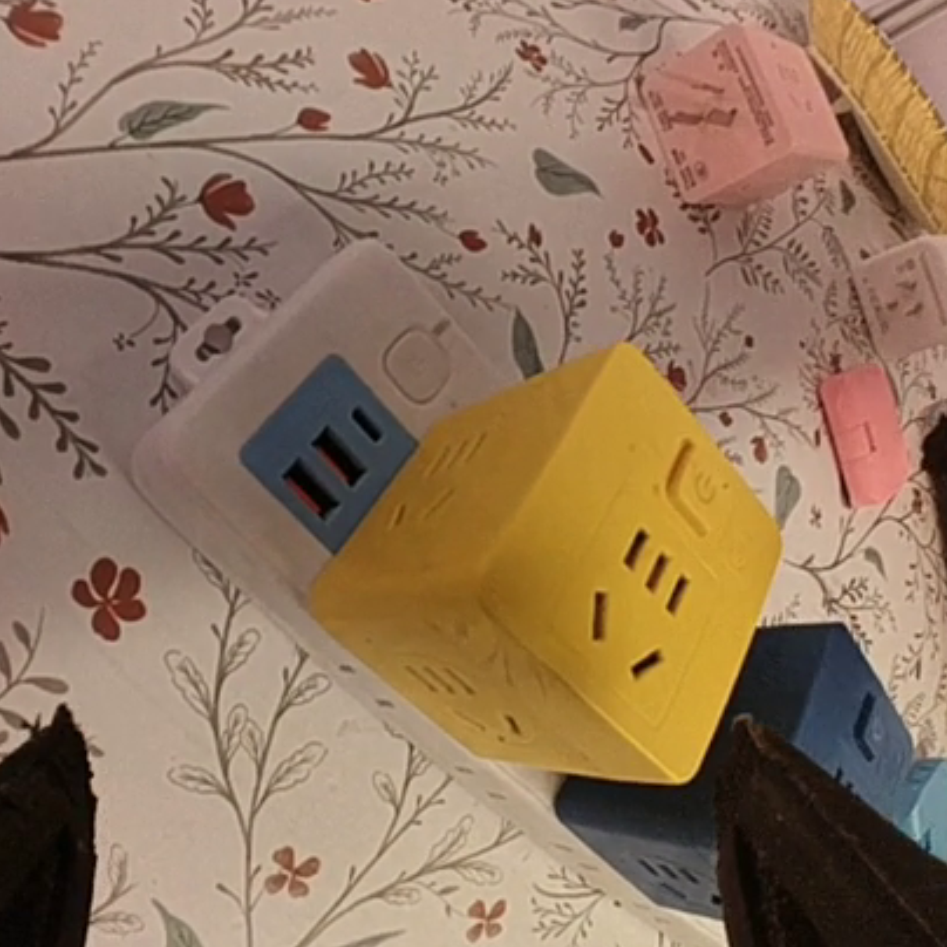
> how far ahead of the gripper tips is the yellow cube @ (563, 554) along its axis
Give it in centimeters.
3
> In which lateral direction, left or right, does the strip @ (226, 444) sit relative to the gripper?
left
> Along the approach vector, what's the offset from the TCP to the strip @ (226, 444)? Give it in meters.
0.07
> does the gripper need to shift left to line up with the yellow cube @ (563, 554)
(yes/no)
No.
